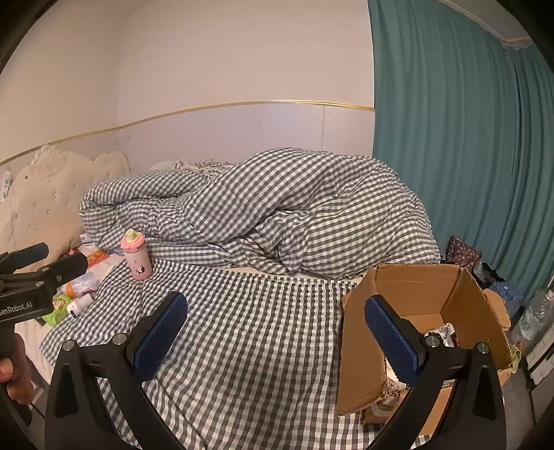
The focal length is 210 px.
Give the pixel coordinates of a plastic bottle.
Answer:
(533, 316)

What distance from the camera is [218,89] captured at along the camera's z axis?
3.882 ft

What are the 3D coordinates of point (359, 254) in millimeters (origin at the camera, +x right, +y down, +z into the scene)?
(217, 58, 534)

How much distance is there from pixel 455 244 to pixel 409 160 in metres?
0.93

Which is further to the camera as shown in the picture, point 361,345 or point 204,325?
point 204,325

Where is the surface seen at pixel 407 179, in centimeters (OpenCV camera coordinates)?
(93.9, -38.0, 130.9)

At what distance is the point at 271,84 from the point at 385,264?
127.4 cm

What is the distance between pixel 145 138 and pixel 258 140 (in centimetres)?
98.4

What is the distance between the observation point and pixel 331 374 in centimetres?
32.4

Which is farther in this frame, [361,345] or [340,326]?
[340,326]

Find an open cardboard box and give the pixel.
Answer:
(420,294)

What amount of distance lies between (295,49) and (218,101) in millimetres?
634

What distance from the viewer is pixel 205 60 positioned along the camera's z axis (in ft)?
3.55

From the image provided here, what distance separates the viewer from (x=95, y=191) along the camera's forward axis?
0.59 m

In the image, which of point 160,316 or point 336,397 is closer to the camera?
point 160,316

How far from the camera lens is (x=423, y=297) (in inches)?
15.52

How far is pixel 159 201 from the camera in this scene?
680 millimetres

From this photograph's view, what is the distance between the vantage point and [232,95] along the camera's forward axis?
1.20 m

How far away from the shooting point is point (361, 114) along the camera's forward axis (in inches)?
44.38
